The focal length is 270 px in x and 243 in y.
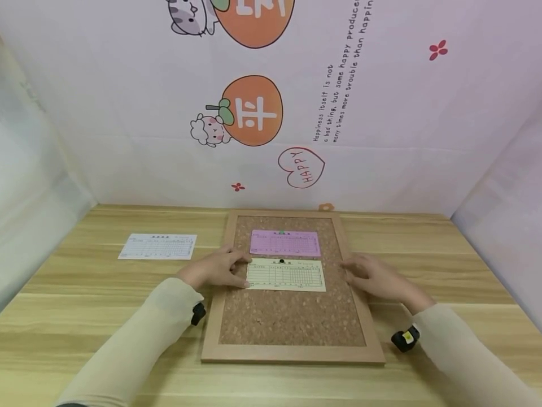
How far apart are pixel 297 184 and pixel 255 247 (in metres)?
0.207

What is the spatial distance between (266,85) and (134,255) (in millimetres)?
496

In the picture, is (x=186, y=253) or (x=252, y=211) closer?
(x=186, y=253)

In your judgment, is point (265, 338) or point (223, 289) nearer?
point (265, 338)

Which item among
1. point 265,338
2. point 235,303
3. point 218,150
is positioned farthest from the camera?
point 218,150

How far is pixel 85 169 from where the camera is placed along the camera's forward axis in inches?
25.49

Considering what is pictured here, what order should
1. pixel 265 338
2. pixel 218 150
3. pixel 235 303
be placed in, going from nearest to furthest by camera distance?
pixel 265 338 < pixel 235 303 < pixel 218 150

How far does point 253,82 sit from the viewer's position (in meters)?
0.495

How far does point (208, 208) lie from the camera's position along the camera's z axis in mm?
763

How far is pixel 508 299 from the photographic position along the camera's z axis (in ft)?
1.858

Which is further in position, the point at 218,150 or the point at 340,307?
the point at 218,150

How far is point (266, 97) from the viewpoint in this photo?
516 mm

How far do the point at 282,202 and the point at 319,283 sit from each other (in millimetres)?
274

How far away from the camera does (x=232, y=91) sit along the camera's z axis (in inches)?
20.03

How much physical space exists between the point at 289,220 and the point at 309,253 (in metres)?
0.126

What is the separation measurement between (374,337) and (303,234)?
28.1 centimetres

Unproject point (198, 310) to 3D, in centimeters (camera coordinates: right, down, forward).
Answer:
(-11.7, 19.1, 43.1)

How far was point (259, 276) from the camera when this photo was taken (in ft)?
1.845

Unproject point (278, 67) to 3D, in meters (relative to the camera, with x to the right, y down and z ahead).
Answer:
(0.013, -0.268, 0.474)

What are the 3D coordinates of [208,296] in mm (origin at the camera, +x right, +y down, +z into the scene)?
(-121, 201, 520)

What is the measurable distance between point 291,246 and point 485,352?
377mm

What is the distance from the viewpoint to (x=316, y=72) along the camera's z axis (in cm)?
48.1

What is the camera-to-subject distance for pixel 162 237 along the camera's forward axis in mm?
660
